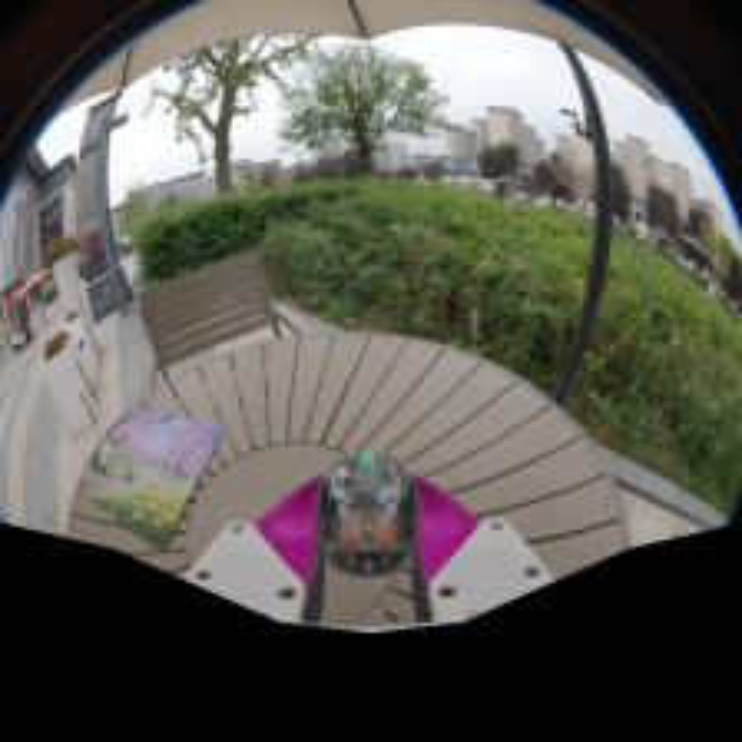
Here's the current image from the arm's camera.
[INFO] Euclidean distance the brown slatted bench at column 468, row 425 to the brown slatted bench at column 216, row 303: 0.935 m.
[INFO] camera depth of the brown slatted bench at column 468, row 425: 0.381 m.
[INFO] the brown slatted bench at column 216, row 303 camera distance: 0.923 m.
